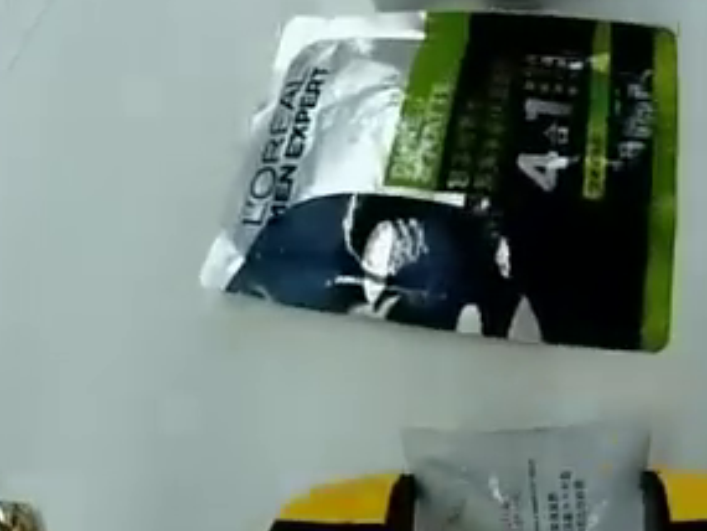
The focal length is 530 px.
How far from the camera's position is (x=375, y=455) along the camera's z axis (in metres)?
0.16

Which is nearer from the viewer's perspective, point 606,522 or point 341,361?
point 606,522

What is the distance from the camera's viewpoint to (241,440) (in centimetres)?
17.9

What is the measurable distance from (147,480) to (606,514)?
0.17m

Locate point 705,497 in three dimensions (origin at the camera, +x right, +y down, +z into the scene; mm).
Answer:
(61, 45, 74)

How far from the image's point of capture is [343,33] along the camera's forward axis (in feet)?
0.66

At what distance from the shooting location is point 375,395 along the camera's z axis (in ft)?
0.54

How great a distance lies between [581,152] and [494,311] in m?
0.06

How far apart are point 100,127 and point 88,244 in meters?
0.06

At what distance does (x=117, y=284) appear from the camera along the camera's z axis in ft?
0.71

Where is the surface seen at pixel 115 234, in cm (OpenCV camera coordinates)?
(-11.2, -1.2, 22.5)

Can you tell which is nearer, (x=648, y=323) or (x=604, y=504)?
(x=604, y=504)

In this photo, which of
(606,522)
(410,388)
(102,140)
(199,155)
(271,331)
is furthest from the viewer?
(102,140)

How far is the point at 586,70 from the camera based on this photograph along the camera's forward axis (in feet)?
0.53

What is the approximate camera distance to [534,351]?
15.1 centimetres

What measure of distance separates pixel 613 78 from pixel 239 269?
14.9 centimetres

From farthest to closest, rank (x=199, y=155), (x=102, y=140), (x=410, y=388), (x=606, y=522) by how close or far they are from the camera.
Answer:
1. (x=102, y=140)
2. (x=199, y=155)
3. (x=410, y=388)
4. (x=606, y=522)

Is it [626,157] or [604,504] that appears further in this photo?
[626,157]

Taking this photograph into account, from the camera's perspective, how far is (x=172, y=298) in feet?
0.67

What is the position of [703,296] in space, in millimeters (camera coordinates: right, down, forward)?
(106, 11, 135)

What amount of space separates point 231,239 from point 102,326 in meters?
0.08

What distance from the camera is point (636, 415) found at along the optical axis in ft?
0.45

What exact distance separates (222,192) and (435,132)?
0.291 ft
